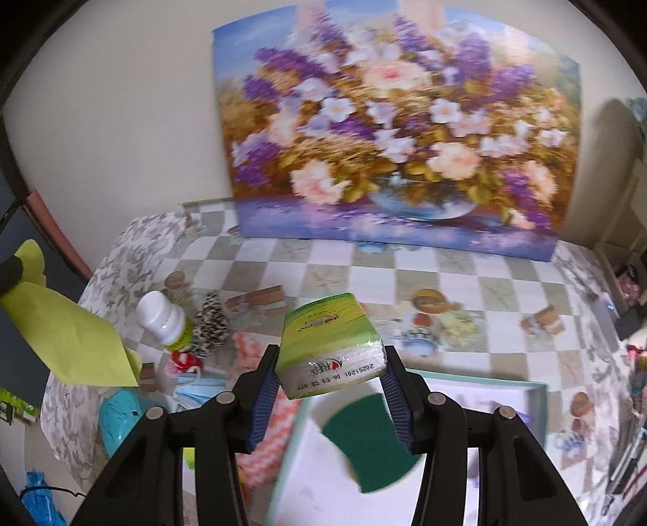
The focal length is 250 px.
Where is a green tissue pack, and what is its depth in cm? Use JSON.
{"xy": [331, 347], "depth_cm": 10.3}
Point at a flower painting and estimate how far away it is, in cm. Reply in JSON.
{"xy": [389, 121], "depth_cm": 27.3}
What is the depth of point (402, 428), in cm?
7.5
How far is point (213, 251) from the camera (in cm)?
43.0
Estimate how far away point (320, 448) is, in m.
0.23
